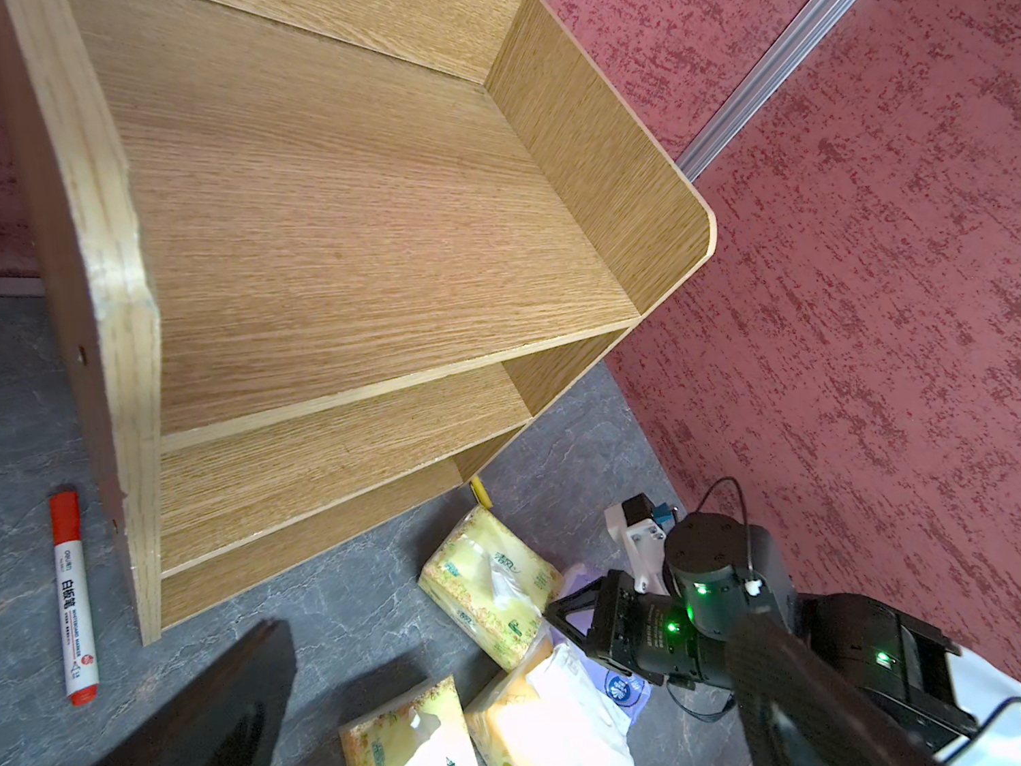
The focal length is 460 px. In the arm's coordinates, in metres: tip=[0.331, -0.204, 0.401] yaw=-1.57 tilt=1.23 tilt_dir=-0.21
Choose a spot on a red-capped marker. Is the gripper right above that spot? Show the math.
Red-capped marker: pixel (65, 505)
Going straight down, the gripper lands at: (394, 689)
Error right in the image ~ -0.184 m
Error up in the image ~ 0.138 m
Image right, in the arm's axes = (cos(yaw), sin(yaw)) = (cos(-1.57), sin(-1.57)) = (0.001, -1.000)
Image up, in the arm's axes = (-sin(yaw), cos(yaw)) = (1.000, 0.001)
Move = error right * image right + error up * image up = -0.184 * (0.001, -1.000) + 0.138 * (1.000, 0.001) = (0.138, 0.184) m
New position = tip + move = (0.331, -0.204) + (0.138, 0.184) = (0.469, -0.020) m
Distance to move = sqrt(0.138**2 + 0.184**2) = 0.230 m
Lined up (within 0.02 m)? 0.230 >= 0.02, so no
